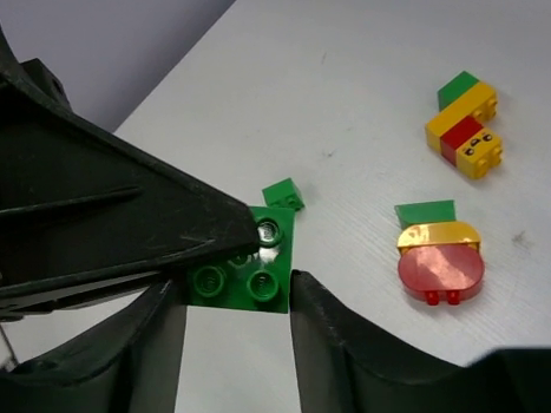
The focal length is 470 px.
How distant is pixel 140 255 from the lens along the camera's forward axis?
0.419 ft

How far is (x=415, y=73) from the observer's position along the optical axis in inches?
19.48

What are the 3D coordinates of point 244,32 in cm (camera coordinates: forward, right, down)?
(61.7, -4.1, -23.0)

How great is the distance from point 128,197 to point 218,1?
2.048 feet

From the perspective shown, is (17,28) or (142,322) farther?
(17,28)

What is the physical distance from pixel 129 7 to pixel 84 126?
1.759 ft

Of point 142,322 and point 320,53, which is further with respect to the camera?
point 320,53

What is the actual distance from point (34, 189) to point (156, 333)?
0.205 feet

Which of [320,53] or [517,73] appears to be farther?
[320,53]

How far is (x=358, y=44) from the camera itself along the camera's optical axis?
21.22 inches

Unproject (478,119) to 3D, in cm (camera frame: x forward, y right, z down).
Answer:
(42.4, 17.8, -7.6)

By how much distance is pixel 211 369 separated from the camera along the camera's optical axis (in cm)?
43.0

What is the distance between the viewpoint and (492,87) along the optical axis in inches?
18.01

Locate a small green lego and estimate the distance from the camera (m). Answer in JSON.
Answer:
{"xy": [282, 195], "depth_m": 0.449}

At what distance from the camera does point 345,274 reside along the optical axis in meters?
0.43

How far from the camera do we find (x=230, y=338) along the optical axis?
0.44m

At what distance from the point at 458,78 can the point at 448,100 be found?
23 millimetres

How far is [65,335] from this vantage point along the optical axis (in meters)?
0.50
